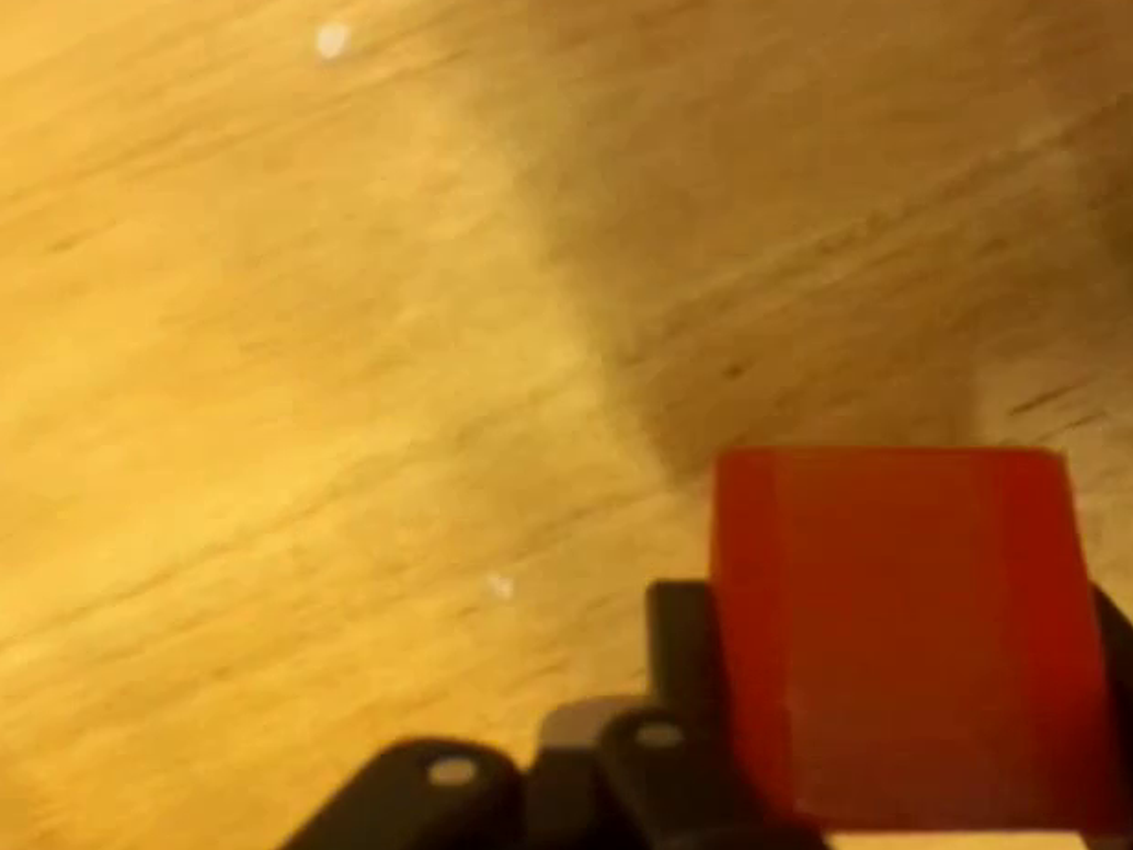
**Width of the red block at pixel 915,622 please.**
approximately 4.2 centimeters

